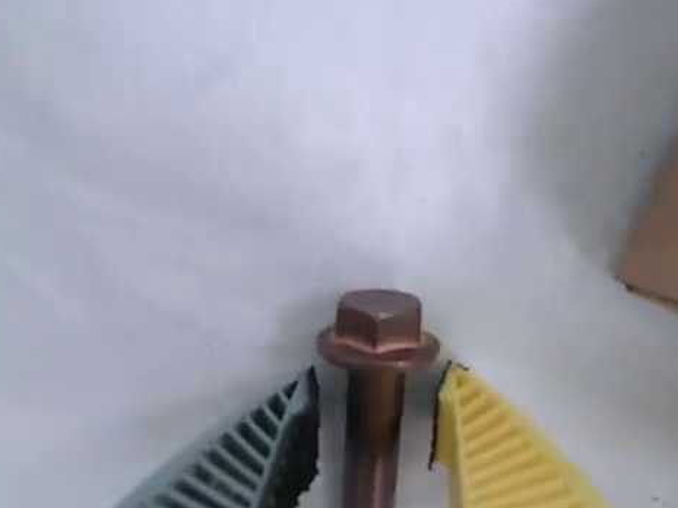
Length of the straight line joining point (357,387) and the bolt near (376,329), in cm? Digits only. 1.3
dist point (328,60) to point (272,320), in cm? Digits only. 5.0
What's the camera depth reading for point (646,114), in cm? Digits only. 12.6
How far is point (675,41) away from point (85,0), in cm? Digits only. 10.9
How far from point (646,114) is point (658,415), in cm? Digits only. 6.0
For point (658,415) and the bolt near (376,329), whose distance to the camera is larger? point (658,415)
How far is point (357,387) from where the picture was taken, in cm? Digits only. 11.6
